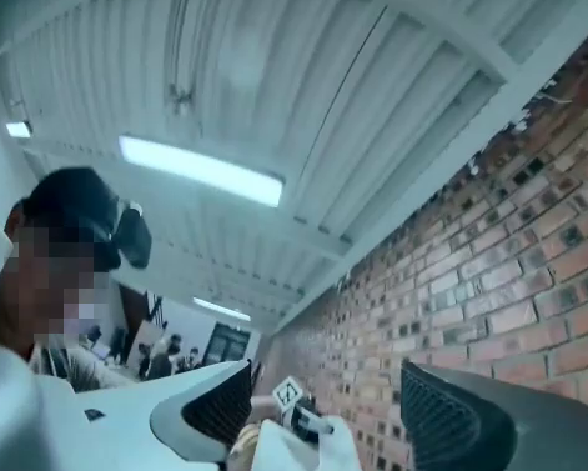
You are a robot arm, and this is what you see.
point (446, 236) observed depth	55.5 centimeters
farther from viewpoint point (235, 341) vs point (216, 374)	point (235, 341)
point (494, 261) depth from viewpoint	33.3 centimeters
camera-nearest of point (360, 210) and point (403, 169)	point (403, 169)
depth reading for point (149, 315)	529.1 centimeters
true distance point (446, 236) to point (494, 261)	23.1 centimeters
